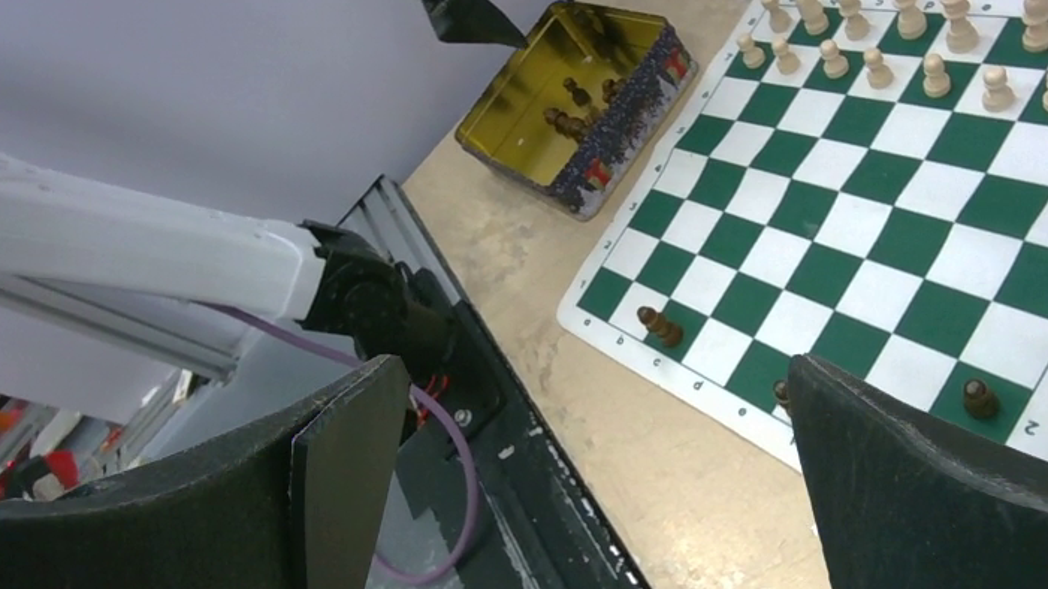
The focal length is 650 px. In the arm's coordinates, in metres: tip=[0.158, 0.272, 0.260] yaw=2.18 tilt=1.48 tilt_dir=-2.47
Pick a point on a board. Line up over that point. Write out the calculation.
Board: pixel (896, 230)
Going straight down, the gripper lands at: (873, 549)
Offset right in the image ≈ 0.053 m
Offset up in the image ≈ 0.175 m
Image right, in the arm's axes = (cos(yaw), sin(yaw)) = (cos(2.18), sin(2.18)) = (-0.572, 0.820)
Image up, in the arm's axes = (-sin(yaw), cos(yaw)) = (-0.820, -0.572)
Move = offset right * image right + offset up * image up = 0.053 * (-0.572, 0.820) + 0.175 * (-0.820, -0.572) = (-0.174, -0.057) m
Goal = tip + move = (0.158, 0.272) + (-0.174, -0.057) = (-0.016, 0.215) m
Length of the move = sqrt((-0.174)^2 + (-0.057)^2) = 0.183 m
Lined up to begin with (within 0.02 m)? 0.183 >= 0.02, so no
